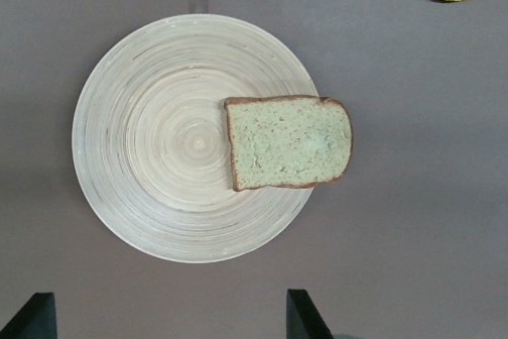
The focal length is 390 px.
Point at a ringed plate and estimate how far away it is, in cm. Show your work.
Position in the image: (164, 146)
Edge pixels: (185, 262), (200, 14)
Apparent span = √((200 − 185)² + (262 − 14)²) = 248 px
Actual span ≈ 30.3 cm
Distance from the camera = focal length × actual span / apparent span = 390 × 30.3 / 248 = 47.6 cm
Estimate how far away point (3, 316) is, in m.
0.535
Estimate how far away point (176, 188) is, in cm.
50.2
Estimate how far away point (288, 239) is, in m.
0.547
